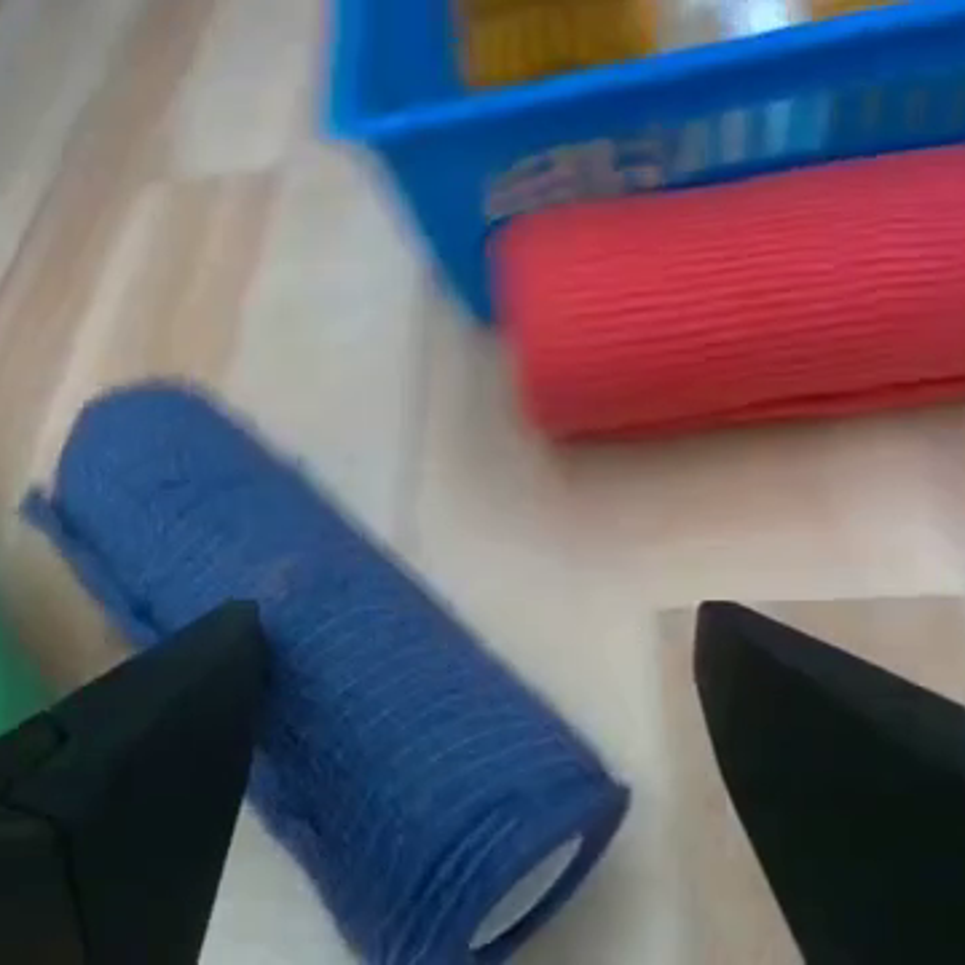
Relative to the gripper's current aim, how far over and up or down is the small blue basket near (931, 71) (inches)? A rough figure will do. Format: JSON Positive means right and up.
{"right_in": 3, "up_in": 3}
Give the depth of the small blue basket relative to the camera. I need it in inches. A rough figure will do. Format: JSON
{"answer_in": 5}
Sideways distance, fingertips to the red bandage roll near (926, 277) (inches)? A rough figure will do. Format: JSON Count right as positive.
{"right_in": 3}
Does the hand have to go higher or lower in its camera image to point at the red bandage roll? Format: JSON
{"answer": "up"}
